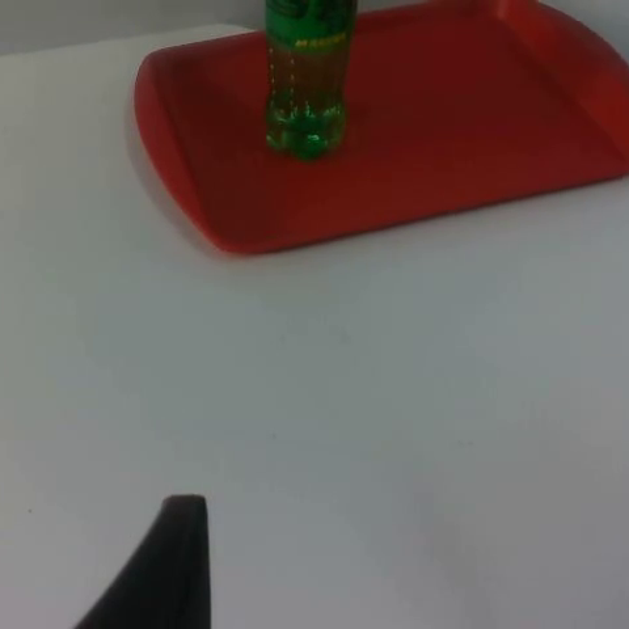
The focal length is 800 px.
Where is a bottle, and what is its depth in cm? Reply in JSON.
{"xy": [309, 32], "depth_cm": 52.7}
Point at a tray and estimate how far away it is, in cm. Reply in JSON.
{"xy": [481, 101], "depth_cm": 66.2}
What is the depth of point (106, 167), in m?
0.622
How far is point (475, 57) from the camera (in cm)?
70.5
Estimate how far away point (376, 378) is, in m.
0.488
